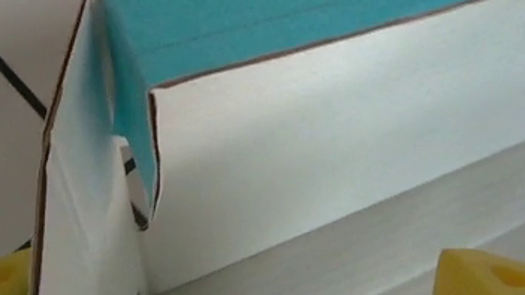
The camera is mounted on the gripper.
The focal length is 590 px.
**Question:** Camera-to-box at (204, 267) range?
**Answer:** That's 19.0 cm.

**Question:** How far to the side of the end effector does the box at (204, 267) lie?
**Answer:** 1.5 cm to the left.

